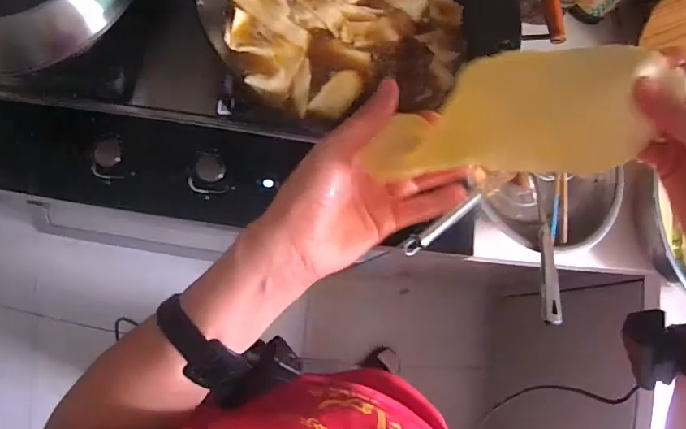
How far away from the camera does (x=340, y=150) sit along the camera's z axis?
1.034ft

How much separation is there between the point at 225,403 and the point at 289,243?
0.120m

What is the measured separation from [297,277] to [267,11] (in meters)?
0.410

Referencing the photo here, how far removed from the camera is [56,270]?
124.2cm

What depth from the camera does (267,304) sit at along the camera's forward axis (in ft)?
1.073

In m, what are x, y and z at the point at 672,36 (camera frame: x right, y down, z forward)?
(0.582, -0.303, 0.701)

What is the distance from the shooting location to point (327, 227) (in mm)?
326

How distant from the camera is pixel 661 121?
9.72 inches

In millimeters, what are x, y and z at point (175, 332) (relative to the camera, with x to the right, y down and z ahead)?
(-112, 80, 317)

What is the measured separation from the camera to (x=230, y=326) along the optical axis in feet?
1.049

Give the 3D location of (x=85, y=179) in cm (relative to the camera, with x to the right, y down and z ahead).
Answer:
(-35.3, -4.4, 62.3)

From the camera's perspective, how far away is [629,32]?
0.868m

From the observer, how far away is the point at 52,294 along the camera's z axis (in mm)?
1266

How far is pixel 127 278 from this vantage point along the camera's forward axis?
1.335m

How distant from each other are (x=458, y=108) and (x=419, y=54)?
339 millimetres
